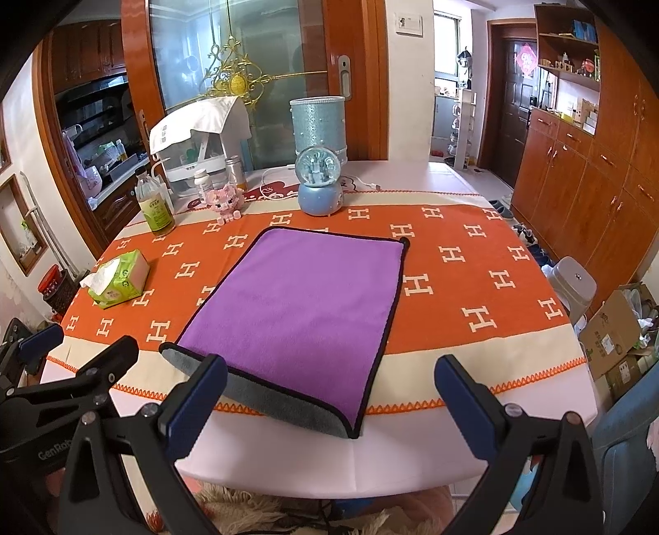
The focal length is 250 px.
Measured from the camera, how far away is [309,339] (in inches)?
13.01

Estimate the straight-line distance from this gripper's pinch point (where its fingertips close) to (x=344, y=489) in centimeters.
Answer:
19.7

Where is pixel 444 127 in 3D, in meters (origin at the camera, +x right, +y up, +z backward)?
(1.499, 2.047, -2.597)

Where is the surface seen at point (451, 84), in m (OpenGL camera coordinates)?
(1.684, 2.767, -2.369)

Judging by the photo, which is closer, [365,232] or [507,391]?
[507,391]

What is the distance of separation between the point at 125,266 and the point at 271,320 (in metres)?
0.34

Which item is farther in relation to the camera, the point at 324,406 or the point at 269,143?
the point at 269,143

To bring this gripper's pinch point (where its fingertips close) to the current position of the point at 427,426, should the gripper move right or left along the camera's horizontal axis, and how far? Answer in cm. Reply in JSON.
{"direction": "right", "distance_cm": 11.0}

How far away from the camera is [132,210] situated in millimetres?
1356

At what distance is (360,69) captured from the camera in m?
0.57

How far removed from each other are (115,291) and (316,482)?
492 mm

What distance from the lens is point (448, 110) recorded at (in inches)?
96.21

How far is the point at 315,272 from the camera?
1.360 ft

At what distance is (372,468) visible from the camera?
0.22m

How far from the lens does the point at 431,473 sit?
0.20m

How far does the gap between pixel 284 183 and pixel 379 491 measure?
2.440 ft

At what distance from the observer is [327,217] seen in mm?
540

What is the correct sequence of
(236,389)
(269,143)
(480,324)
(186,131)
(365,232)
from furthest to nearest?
1. (269,143)
2. (186,131)
3. (365,232)
4. (480,324)
5. (236,389)

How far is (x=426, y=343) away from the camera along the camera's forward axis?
0.32 m

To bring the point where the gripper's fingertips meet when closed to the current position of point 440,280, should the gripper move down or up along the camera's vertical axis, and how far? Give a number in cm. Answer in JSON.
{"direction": "up", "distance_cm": 4.0}

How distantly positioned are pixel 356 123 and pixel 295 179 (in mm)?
289

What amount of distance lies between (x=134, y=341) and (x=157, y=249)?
0.52 m

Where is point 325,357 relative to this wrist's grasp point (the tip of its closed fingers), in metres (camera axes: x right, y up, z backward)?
(-0.007, -0.058, -0.181)

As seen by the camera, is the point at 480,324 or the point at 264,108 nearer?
the point at 480,324

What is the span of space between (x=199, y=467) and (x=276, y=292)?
0.931 ft

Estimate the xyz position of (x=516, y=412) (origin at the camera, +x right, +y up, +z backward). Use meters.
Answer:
(0.067, -0.047, -0.063)

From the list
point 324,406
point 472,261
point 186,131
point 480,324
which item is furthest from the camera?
point 186,131
